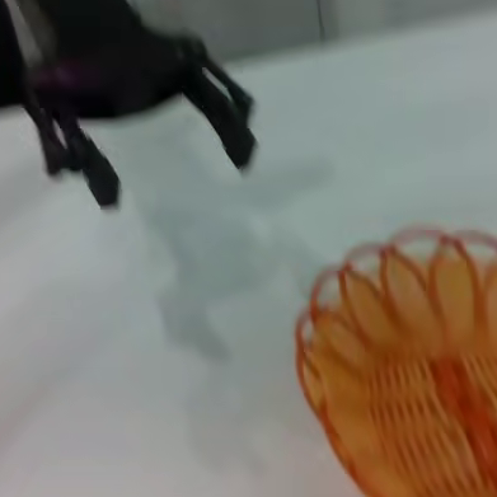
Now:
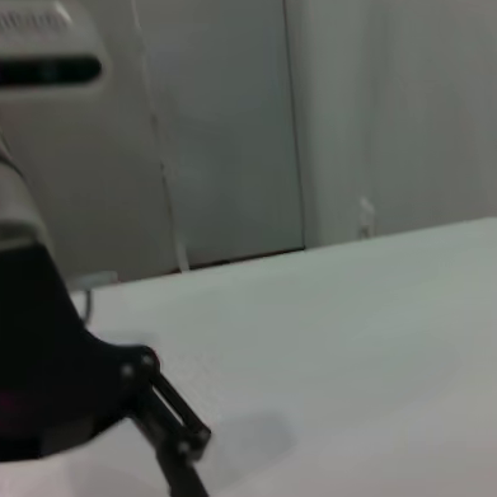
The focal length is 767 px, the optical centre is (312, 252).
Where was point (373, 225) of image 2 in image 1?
hidden
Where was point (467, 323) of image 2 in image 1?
[481, 86]
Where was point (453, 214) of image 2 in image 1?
[471, 14]
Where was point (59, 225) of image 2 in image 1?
hidden
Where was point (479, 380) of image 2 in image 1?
[491, 128]
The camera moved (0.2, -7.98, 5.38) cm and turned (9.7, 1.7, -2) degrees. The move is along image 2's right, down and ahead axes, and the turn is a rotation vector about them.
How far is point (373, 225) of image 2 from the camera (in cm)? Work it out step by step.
In image 1: hidden, so can't triangulate
Depth ~ 129.1 cm
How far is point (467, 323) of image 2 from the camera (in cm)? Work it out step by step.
In image 1: (481, 86)
Lens distortion: small
Corrected for the turn = (481, 86) rotated by (-9.7, -1.7, 2) degrees = (457, 224)
Disparity in y = 224 - 323 = -99 px
Pixels from centre = 224 - 252 = -28 px
Depth = (focal length * move down - pixels from centre * move ahead) / disparity = (767 * (-7.98) - (-28) * 5.38) / (-99) = (-6120.66 - (-150.64)) / (-99) = -5970.02 / (-99) = 60.3 cm
